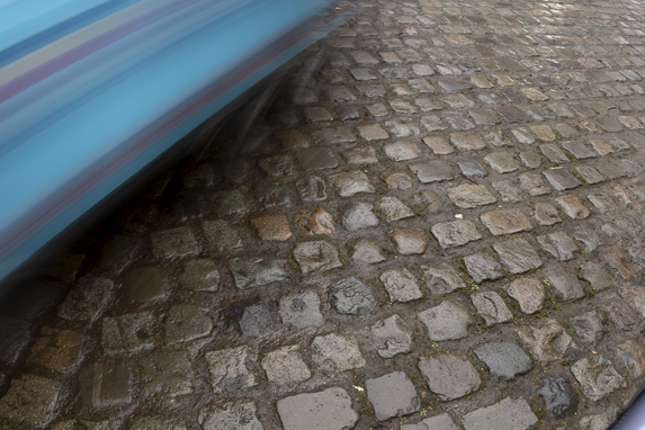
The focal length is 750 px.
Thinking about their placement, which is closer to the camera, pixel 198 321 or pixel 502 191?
pixel 198 321

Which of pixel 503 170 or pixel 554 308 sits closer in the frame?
pixel 554 308

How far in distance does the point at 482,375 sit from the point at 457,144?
1.92 m

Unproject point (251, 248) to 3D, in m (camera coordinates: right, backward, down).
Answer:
(-0.33, -3.42, 0.15)

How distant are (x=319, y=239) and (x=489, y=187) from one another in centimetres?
114

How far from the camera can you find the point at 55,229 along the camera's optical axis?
2402mm

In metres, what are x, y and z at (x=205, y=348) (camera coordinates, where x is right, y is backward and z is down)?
(-0.45, -2.86, 0.50)

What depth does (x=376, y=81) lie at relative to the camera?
5255 mm

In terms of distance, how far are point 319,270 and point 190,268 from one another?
0.56 meters

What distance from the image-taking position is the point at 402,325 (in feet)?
10.1

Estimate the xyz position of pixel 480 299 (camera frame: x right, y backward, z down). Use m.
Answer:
(0.65, -3.31, 0.35)

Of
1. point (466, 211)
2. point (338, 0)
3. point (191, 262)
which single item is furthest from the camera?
point (338, 0)

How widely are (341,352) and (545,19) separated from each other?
18.8ft

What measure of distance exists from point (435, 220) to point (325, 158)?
73cm

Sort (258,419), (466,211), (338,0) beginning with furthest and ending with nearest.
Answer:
(338,0) → (466,211) → (258,419)

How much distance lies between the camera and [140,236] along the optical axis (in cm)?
342

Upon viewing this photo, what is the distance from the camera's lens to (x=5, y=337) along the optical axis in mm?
2807

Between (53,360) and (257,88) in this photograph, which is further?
(257,88)

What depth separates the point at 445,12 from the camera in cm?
715

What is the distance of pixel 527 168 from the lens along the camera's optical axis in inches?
175

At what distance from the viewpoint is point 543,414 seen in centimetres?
282

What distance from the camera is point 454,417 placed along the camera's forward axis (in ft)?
8.97

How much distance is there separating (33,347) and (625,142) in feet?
12.8
